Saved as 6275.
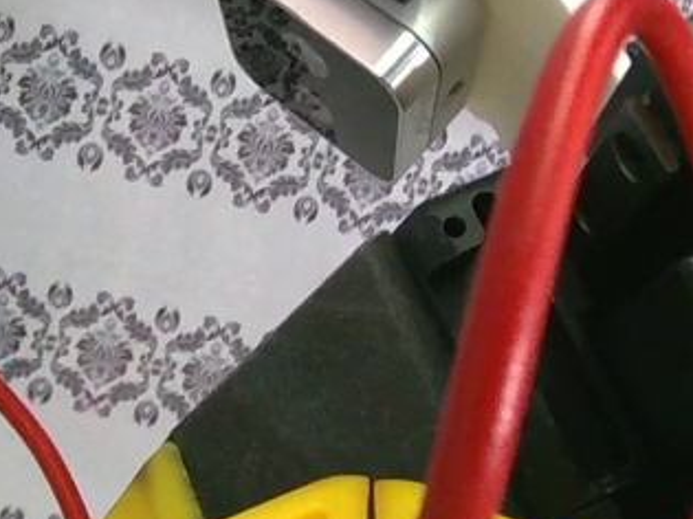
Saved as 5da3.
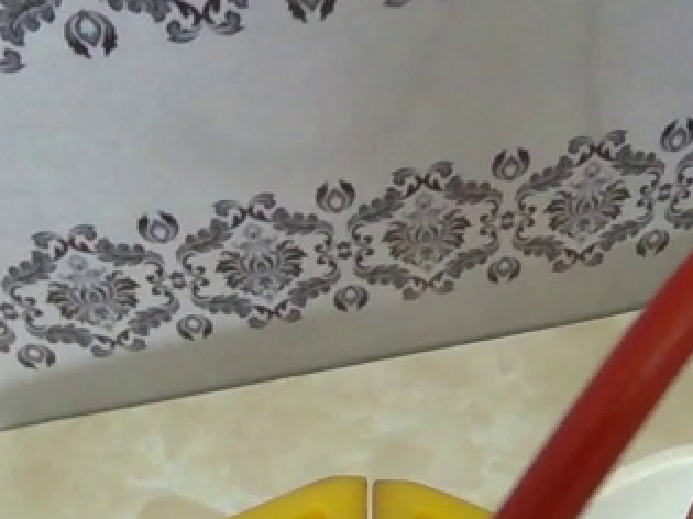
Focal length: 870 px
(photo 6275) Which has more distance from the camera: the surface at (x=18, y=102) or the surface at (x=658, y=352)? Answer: the surface at (x=18, y=102)
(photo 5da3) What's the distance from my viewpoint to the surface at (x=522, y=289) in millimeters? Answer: 345 mm
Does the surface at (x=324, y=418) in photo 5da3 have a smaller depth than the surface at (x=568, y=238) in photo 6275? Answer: nope
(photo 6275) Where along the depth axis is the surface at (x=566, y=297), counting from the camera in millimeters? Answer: 108 mm
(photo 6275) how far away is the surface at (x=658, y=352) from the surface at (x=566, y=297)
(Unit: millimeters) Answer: 17 mm
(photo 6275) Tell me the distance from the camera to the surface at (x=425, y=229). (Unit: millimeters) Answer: 112 mm
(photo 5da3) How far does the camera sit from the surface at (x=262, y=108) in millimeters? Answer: 257 mm
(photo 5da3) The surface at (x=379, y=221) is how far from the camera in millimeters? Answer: 302 mm
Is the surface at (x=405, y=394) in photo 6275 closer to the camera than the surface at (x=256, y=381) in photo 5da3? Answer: yep
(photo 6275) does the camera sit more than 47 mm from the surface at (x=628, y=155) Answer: yep
